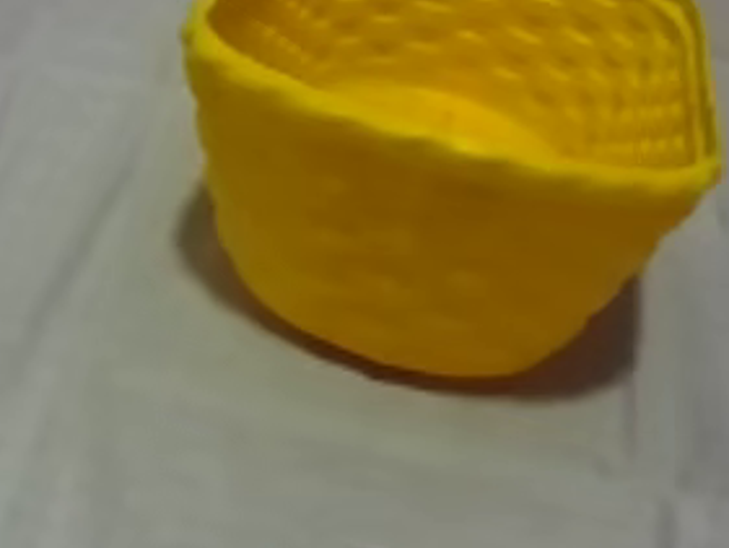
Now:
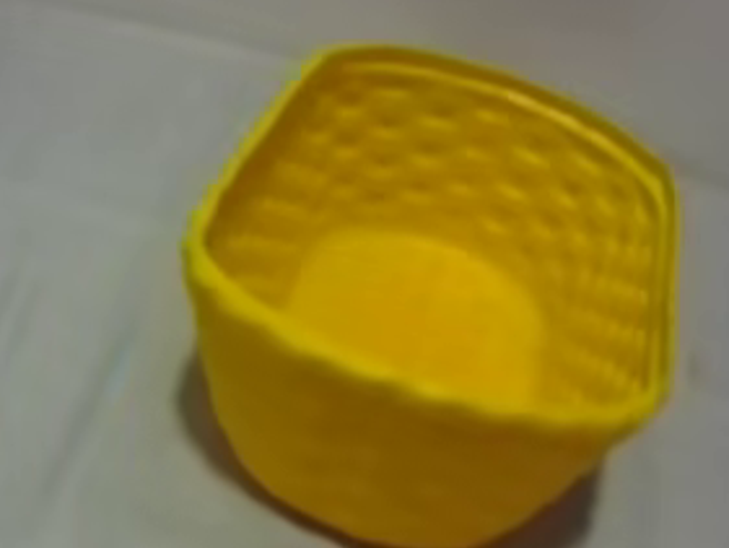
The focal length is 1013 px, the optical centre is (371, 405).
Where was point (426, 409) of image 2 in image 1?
[463, 167]
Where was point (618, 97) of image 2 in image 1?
out of view
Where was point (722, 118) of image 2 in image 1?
out of view
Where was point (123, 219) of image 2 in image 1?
[113, 79]
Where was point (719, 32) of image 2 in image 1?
out of view
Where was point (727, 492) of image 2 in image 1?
out of view
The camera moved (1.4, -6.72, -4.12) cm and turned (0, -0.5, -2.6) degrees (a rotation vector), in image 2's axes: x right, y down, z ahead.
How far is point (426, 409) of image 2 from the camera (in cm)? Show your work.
In image 1: (463, 167)
Lens distortion: small
Without the rotation = (463, 167) rotated by (0, 0.5, 2.6) degrees = (483, 171)
Disparity in y = 171 - 409 = -238 px
Pixels from centre = 171 - 405 = -234 px
Depth = (focal length * move down - pixels from centre * move ahead) / disparity = (1013 * (-6.72) - (-234) * (-4.12)) / (-238) = (-6807.36 - 964.08) / (-238) = -7771.44 / (-238) = 32.7 cm
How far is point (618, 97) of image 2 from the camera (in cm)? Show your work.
In image 1: out of view, so can't triangulate
Estimated depth: about 62.6 cm
